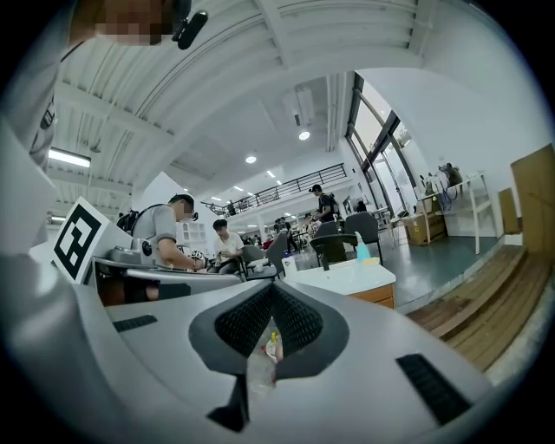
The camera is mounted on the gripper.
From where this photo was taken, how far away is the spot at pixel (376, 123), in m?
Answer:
2.73 meters
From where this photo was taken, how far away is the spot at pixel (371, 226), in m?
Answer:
1.43 meters
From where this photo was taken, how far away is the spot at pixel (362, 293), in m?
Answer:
0.46 meters
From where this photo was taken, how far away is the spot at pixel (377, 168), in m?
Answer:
3.77 meters
